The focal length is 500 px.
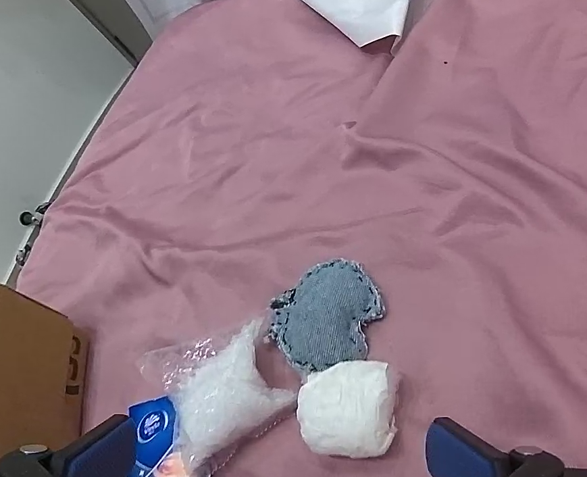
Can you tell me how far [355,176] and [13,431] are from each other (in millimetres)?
282

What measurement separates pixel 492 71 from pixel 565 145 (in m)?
0.086

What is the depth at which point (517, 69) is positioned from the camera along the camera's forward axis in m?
0.300

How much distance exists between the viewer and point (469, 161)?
0.279m

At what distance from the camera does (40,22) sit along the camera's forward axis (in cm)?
133.3

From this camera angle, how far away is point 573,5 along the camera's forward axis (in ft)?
0.988

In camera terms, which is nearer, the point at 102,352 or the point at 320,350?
the point at 320,350

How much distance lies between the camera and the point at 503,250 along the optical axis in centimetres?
24.0

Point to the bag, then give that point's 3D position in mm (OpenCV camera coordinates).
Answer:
[225,395], at (-34, 79, 244)

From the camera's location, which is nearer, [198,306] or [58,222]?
[198,306]

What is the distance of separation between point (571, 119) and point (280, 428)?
0.242 meters

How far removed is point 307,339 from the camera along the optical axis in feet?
0.826

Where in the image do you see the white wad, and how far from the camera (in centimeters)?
(347, 409), 21.0 centimeters

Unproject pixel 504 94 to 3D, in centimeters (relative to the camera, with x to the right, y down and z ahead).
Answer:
(13.4, -9.5, 29.5)

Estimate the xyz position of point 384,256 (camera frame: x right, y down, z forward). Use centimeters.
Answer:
(5.1, 0.9, 27.7)

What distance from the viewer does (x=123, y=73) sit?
1.620 m

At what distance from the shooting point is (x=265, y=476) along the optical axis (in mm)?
242

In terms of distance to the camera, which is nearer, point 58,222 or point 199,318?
point 199,318

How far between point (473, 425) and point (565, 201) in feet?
0.402
